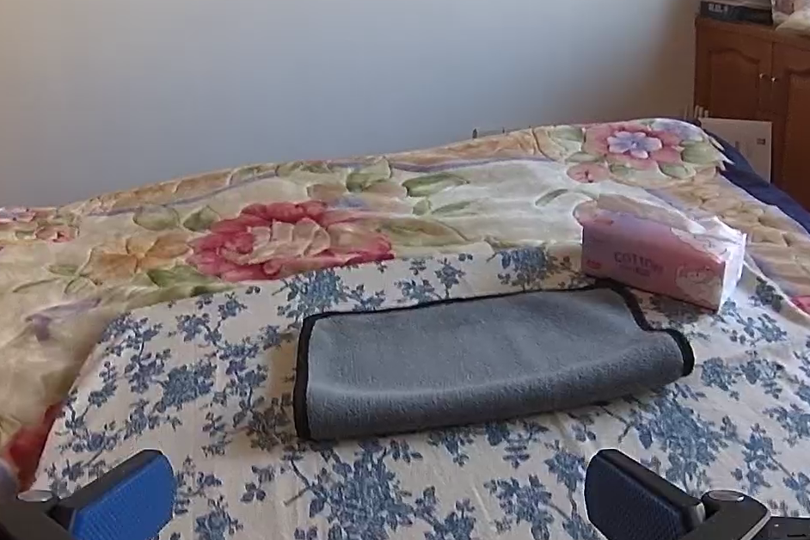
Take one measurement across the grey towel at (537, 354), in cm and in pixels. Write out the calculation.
Actual span ≈ 30.4 cm
Endpoints: (296, 380), (686, 339)
Span in pixels = √((686 − 296)² + (380 − 339)²) = 392 px
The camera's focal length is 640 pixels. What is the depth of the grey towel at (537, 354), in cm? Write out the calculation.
Distance from the camera = focal length × actual span ÷ span in pixels = 640 × 30.4 ÷ 392 = 49.6 cm
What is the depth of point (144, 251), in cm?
86.4
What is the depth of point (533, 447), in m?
0.424
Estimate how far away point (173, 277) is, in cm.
77.9
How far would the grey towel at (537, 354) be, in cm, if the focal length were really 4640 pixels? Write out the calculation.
Distance from the camera = focal length × actual span ÷ span in pixels = 4640 × 30.4 ÷ 392 = 359.8 cm
